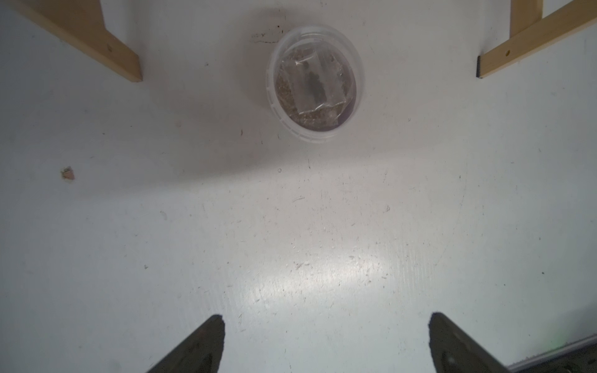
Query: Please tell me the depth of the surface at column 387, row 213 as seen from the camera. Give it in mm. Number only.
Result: 228
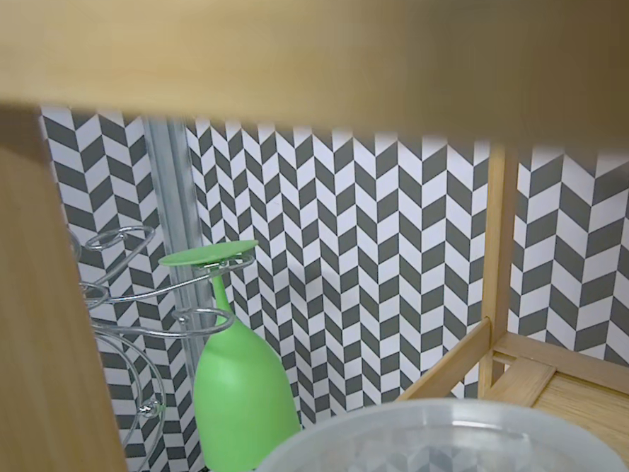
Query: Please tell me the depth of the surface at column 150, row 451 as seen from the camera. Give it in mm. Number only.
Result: 662
